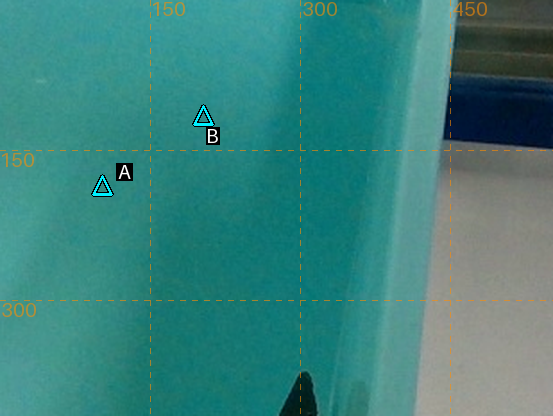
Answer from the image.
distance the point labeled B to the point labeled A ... 3.2 cm.
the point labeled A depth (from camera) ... 18.4 cm.
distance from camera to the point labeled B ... 18.8 cm.
